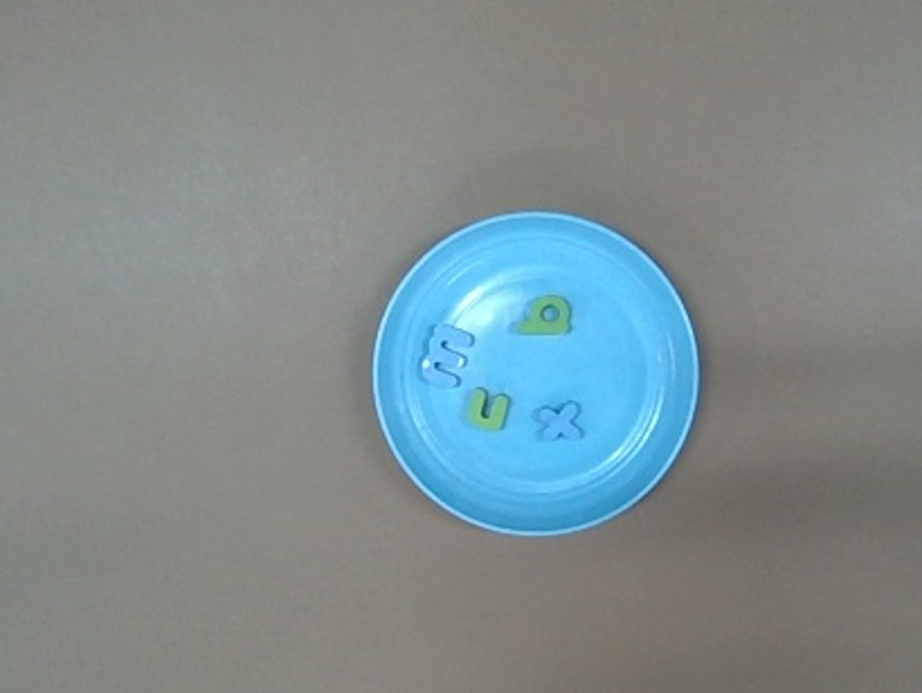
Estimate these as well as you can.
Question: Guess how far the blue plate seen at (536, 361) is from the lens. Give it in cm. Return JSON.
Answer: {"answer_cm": 55.3}

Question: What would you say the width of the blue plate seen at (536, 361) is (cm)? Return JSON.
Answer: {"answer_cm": 19.9}

